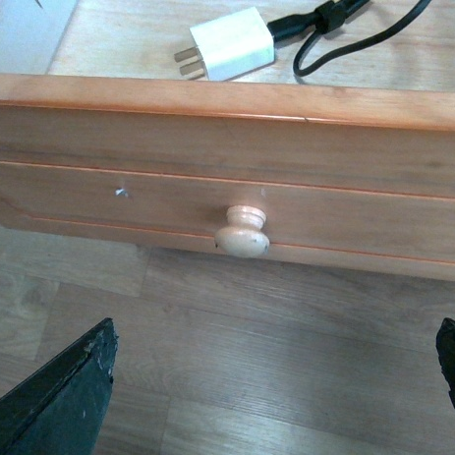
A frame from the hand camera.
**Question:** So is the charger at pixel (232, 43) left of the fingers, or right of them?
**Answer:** Left.

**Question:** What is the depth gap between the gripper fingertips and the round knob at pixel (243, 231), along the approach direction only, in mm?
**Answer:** About 74 mm.

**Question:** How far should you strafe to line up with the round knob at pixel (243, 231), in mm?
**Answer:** Left: 6 mm.

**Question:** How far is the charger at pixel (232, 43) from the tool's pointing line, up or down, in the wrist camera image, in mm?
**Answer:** Up: 54 mm.

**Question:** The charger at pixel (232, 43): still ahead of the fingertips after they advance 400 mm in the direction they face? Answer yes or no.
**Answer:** No.

